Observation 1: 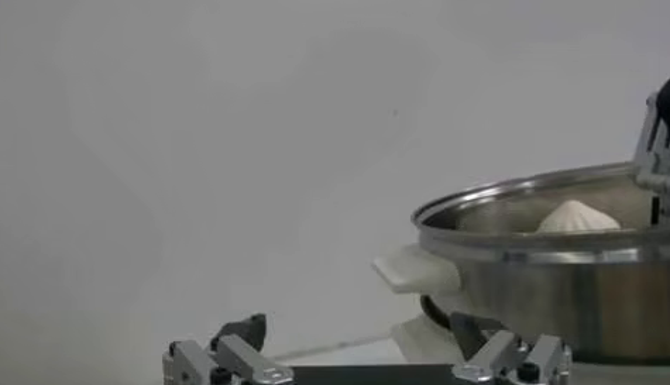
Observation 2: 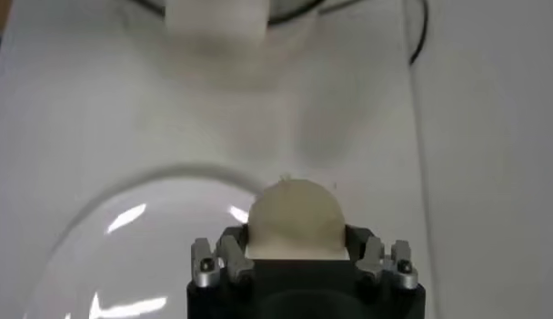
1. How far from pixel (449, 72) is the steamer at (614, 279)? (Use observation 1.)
47.5 centimeters
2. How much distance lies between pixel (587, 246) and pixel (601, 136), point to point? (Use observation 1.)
54.0 centimeters
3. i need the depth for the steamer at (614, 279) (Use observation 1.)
23.6 centimeters
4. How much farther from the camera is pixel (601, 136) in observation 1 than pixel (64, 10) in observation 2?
27.7 centimeters
